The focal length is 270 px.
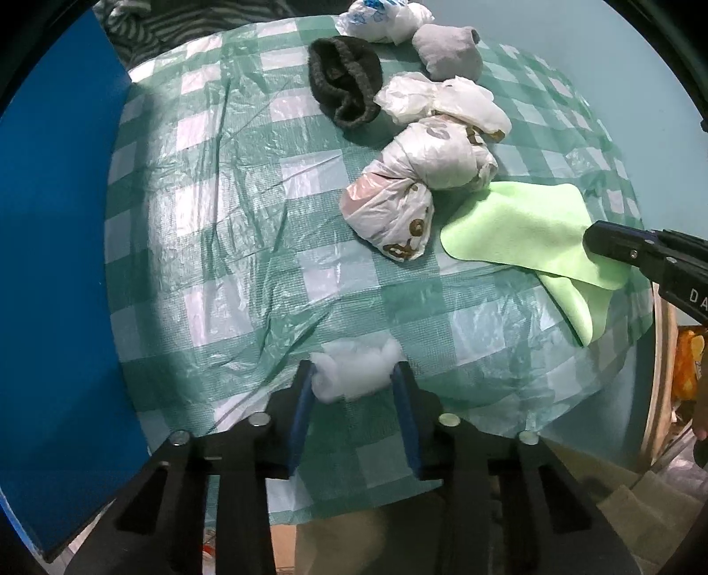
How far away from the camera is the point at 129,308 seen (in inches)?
4.49

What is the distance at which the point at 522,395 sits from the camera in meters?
0.14

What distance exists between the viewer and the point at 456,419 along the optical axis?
76 mm

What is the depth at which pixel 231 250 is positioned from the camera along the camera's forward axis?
0.13 m

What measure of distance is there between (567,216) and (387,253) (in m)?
0.12

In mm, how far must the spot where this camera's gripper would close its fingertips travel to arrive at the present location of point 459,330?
61

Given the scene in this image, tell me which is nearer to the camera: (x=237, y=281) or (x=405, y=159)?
(x=405, y=159)

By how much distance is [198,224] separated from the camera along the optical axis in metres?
0.12

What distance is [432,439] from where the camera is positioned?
72 millimetres

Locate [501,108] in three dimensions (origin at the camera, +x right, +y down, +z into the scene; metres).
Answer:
(0.127, -0.162, 0.163)

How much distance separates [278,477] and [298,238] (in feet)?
0.35

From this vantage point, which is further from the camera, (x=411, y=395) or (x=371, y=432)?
(x=371, y=432)

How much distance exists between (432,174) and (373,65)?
0.07 metres

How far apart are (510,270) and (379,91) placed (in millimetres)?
128

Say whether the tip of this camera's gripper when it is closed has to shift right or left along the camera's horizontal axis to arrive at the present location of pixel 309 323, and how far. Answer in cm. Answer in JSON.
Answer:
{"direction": "left", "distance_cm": 2.0}

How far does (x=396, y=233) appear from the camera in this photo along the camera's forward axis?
12.0 centimetres

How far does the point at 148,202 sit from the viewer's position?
0.12m

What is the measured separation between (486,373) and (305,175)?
0.491 feet

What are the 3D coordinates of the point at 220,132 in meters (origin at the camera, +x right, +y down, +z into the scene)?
(-0.081, -0.102, 0.129)

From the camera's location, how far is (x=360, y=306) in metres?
0.13

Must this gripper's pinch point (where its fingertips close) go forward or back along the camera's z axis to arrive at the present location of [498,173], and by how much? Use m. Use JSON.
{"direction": "forward", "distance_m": 0.023}

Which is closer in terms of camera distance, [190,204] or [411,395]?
[411,395]

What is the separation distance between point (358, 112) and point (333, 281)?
9.5cm

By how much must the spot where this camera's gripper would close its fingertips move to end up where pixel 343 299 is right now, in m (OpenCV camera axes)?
(-0.004, -0.034, 0.001)

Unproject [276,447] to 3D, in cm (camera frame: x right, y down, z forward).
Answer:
(-2.3, 4.5, 7.0)
